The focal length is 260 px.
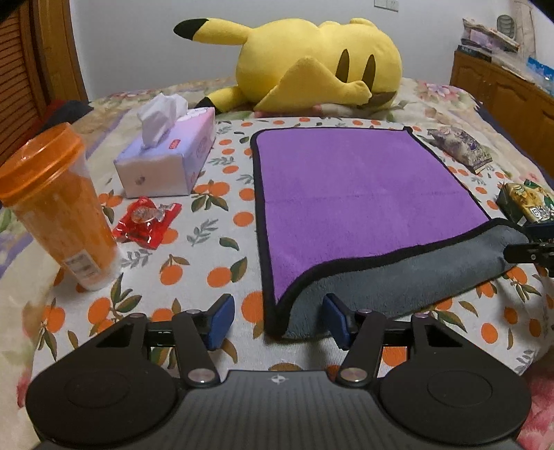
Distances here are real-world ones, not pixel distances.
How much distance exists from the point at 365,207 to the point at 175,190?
211 mm

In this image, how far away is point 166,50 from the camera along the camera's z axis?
112.7 cm

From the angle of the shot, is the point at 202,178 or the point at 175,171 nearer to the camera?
the point at 175,171

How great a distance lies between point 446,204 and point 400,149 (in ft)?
0.447

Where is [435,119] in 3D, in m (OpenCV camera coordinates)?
(0.418, -0.323, 0.542)

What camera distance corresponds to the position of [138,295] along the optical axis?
0.625ft

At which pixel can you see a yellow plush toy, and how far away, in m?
(311,66), 0.373 m

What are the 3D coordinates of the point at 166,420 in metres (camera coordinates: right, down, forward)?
(-0.024, 0.039, 0.041)

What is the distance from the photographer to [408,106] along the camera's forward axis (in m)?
0.595

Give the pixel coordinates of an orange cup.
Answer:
(55,204)

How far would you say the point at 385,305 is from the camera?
172 millimetres

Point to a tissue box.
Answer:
(166, 152)

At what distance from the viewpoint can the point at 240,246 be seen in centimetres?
22.8

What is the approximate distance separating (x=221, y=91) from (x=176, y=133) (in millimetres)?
326

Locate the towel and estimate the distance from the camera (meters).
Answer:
(366, 194), 0.277 meters

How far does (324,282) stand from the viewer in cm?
16.5

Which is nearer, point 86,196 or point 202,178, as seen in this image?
point 86,196

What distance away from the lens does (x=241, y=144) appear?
0.370 meters

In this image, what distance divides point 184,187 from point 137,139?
0.094m

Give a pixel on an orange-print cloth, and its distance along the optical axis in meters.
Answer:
(221, 263), 0.216 meters

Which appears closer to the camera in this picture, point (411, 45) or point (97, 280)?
point (97, 280)

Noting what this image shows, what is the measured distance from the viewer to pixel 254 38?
0.413m
